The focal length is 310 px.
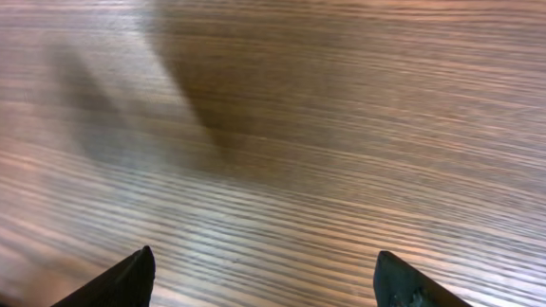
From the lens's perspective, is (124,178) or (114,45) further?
(124,178)

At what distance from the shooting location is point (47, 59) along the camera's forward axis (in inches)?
10.02

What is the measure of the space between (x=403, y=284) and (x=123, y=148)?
244mm

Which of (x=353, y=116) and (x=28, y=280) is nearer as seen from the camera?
(x=353, y=116)

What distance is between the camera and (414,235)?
0.693 feet

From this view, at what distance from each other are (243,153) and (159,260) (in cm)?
14.1

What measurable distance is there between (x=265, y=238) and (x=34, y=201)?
25.0cm

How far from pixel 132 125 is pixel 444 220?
0.793 ft

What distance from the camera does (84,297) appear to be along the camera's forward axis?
6.3cm

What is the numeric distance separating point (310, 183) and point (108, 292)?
0.166 meters

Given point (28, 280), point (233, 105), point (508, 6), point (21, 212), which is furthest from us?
point (28, 280)

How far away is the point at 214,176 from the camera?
0.241 meters

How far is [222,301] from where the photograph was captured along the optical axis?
0.276 meters

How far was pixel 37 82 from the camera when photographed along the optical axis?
0.867 ft

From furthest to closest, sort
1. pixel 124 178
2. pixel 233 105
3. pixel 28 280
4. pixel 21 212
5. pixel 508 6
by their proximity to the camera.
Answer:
pixel 28 280, pixel 21 212, pixel 124 178, pixel 233 105, pixel 508 6

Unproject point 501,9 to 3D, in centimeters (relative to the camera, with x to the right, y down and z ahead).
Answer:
(12.1, -7.6, 16.5)

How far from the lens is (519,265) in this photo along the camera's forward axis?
19.8cm

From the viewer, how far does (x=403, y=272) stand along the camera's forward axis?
78mm

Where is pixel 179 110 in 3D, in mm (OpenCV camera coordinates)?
(-71, -33, 233)

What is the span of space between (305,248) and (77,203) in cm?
22.3

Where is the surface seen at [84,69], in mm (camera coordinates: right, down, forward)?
(-156, -69, 247)

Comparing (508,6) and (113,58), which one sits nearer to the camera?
(508,6)

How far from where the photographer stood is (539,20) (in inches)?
6.38
